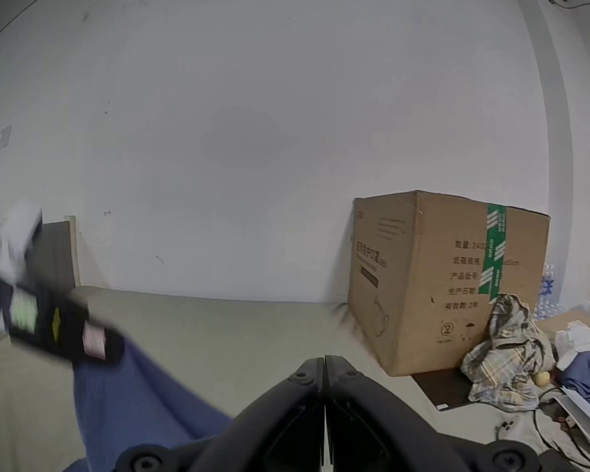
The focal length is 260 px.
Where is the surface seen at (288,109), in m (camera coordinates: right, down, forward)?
(-0.043, -0.579, 1.088)

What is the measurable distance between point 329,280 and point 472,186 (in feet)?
3.006

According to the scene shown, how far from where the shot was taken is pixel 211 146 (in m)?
1.103

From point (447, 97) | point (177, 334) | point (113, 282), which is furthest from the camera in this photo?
point (113, 282)

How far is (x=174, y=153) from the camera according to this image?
1.103m

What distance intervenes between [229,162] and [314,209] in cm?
44.1

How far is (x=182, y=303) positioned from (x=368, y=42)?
155.1 centimetres

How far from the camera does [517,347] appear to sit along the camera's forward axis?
42.3cm

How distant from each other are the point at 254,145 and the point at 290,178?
0.222 metres

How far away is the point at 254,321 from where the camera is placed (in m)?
0.933

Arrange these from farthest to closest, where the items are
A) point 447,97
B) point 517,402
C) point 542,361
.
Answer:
point 447,97
point 542,361
point 517,402

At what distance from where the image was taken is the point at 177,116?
1.084m

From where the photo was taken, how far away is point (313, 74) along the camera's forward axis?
1.067 m

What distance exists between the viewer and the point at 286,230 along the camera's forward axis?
114.9 centimetres

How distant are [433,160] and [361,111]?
1.422 ft

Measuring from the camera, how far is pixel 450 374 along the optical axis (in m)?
0.561

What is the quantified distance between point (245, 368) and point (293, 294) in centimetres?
57.7

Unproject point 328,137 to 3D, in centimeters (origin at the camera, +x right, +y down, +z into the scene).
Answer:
(14.2, -44.7, 110.3)

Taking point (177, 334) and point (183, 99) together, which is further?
point (183, 99)

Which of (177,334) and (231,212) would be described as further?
(231,212)

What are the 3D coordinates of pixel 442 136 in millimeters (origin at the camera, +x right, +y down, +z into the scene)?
(735, -523, 1096)

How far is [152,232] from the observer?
3.743ft

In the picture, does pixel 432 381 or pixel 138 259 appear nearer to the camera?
pixel 432 381
